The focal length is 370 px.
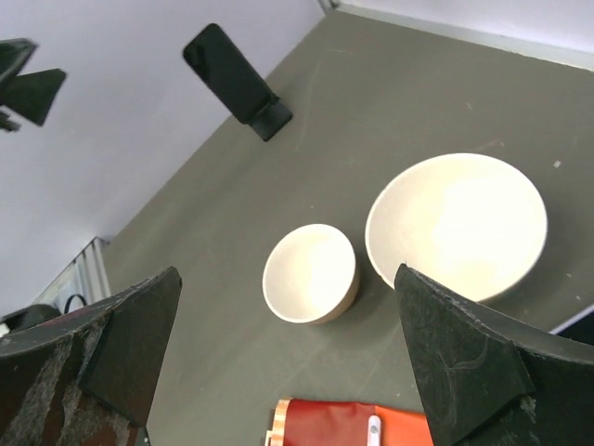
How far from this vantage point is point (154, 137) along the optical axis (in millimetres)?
761

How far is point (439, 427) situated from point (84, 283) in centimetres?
80.0

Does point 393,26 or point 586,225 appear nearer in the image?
point 586,225

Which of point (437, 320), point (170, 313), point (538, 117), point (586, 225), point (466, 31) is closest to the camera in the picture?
point (437, 320)

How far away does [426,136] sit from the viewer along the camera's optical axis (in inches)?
18.83

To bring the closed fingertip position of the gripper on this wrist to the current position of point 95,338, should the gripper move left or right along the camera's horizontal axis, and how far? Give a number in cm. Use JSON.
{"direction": "left", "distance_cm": 4.4}

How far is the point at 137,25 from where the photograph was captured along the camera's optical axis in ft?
2.104

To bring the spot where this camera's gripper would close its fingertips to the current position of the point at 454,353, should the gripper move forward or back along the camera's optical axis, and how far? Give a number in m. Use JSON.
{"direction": "back", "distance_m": 0.052}

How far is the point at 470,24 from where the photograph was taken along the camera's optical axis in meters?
0.533

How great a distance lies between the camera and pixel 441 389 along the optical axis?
10.5 cm

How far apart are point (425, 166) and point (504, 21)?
0.286 meters

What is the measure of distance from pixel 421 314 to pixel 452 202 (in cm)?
29.7

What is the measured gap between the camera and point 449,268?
1.229 feet

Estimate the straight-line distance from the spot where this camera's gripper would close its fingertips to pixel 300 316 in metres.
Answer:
0.266

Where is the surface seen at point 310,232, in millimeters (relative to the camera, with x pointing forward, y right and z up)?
(431, 16, -8)

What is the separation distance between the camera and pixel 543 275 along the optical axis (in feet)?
1.102

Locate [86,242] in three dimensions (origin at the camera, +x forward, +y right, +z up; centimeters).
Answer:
(80.9, -47.1, -3.6)

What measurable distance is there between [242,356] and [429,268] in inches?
10.12

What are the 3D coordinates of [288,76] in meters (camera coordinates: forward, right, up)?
(0.717, -0.017, 0.295)

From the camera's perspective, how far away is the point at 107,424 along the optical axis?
9.1 centimetres

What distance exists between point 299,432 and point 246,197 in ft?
1.194

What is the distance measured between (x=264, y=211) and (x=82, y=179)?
0.423 m

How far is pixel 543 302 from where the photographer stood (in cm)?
32.7

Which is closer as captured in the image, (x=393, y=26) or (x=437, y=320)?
(x=437, y=320)

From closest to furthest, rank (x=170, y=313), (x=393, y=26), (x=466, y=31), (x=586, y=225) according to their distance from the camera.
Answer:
(x=170, y=313) < (x=586, y=225) < (x=466, y=31) < (x=393, y=26)

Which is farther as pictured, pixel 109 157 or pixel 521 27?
pixel 109 157

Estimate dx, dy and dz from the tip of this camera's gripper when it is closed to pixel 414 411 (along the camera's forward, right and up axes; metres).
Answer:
(0.191, 0.115, -0.154)
